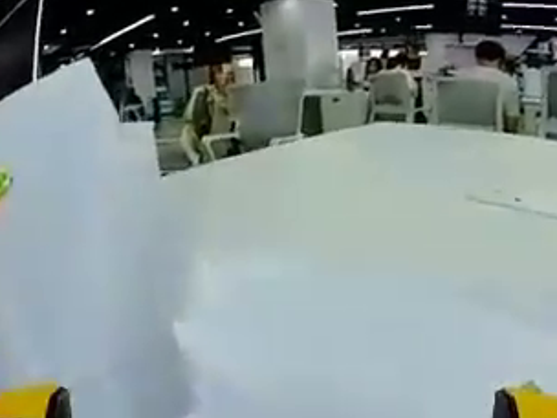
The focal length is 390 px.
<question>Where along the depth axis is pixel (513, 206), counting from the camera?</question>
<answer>Roughly 14.8 inches</answer>
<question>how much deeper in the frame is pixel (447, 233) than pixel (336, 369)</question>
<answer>Roughly 5.7 inches</answer>
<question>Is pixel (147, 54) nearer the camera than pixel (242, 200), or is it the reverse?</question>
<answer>Pixel (242, 200)</answer>
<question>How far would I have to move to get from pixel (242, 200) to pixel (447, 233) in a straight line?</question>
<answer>Roughly 9.6 inches</answer>
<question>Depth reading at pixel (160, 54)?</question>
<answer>Roughly 199.4 inches</answer>
